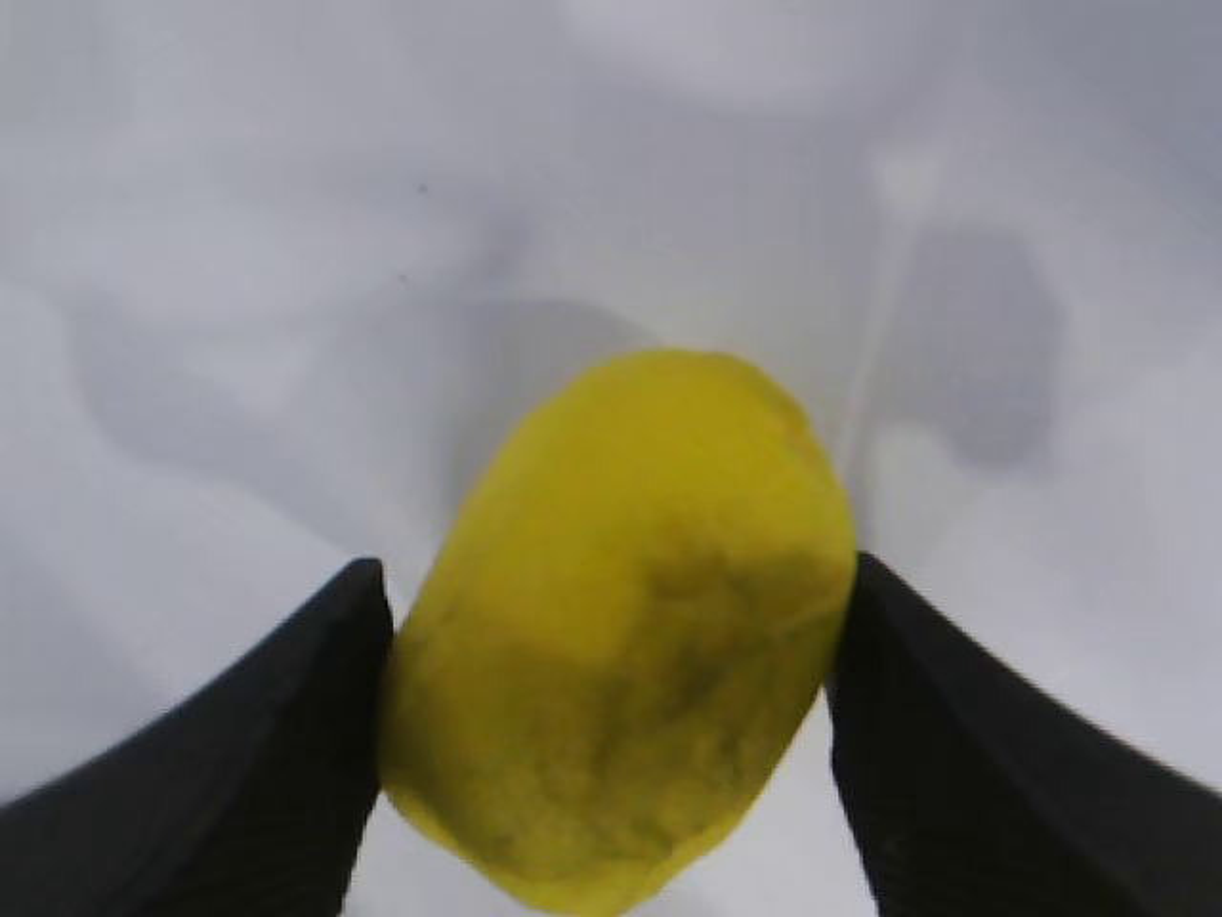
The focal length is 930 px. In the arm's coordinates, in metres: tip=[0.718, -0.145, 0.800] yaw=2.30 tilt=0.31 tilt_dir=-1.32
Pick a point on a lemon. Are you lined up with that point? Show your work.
Lemon: at (623, 621)
Spot straight below the gripper: (606, 620)
Offset right in the image ≈ 0.008 m
Offset up in the image ≈ 0.013 m
Image right, in the arm's axes = (cos(yaw), sin(yaw)) = (cos(2.30), sin(2.30)) = (-0.666, 0.746)
Image up, in the arm's axes = (-sin(yaw), cos(yaw)) = (-0.746, -0.666)
Move = offset right × image right + offset up × image up = 0.008 × (-0.666, 0.746) + 0.013 × (-0.746, -0.666) = (-0.015, -0.003) m
Goal = tip + move = (0.718, -0.145) + (-0.015, -0.003) = (0.703, -0.148) m
Length of the move = √((-0.015)² + (-0.003)²) = 0.015 m
Lined up (within 0.02 m)? 0.015 < 0.02, so yes
